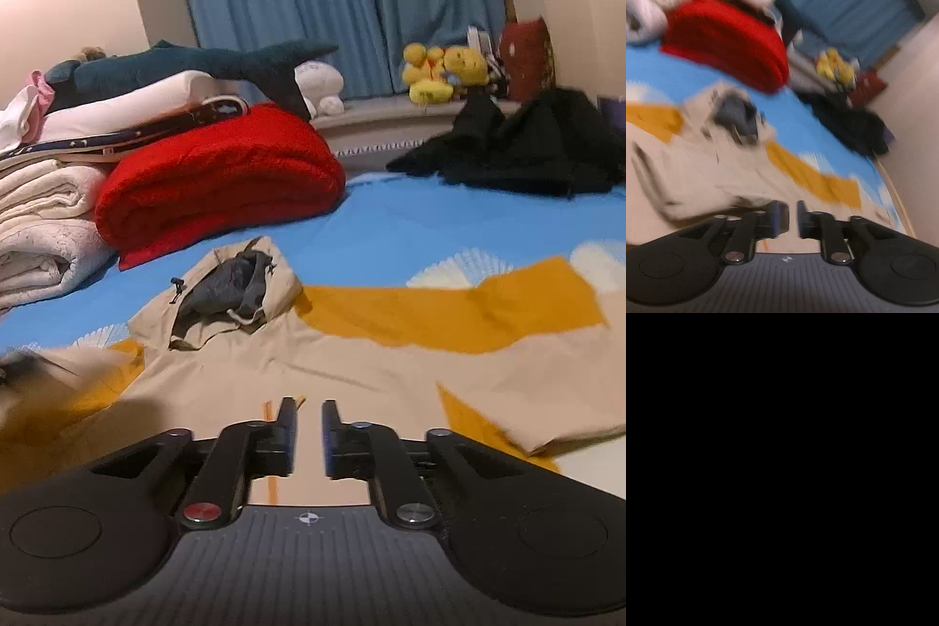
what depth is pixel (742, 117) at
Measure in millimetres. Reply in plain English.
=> Pixel (742, 117) has a depth from the camera of 451 mm.
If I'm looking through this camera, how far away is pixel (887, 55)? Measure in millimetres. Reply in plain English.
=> Judging by eye, pixel (887, 55) is 1652 mm from the camera.
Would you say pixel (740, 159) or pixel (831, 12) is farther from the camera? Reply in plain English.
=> Measured from the camera, the farther of pixel (740, 159) and pixel (831, 12) is pixel (831, 12).
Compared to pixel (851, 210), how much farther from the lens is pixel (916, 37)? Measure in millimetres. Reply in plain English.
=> Relative to the camera, pixel (916, 37) is deeper than pixel (851, 210) by 596 mm.
